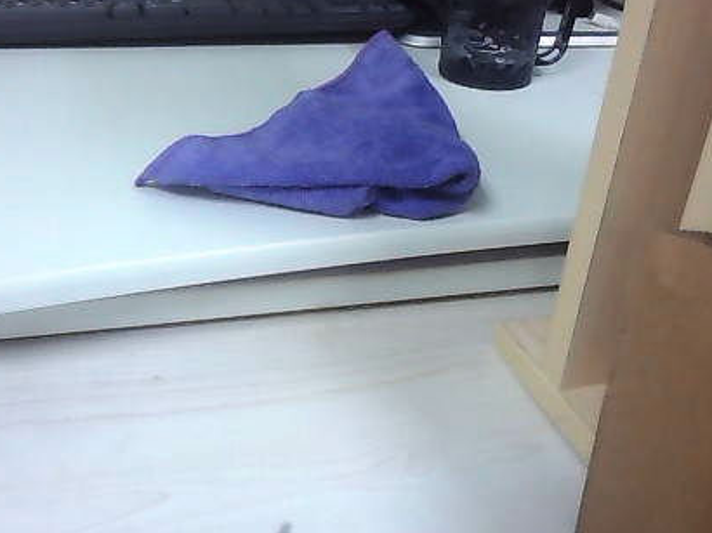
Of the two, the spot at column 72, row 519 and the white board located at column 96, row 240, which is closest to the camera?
the spot at column 72, row 519
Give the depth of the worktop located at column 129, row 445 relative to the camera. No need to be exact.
approximately 33 centimetres
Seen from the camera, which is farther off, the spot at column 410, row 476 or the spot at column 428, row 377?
the spot at column 428, row 377
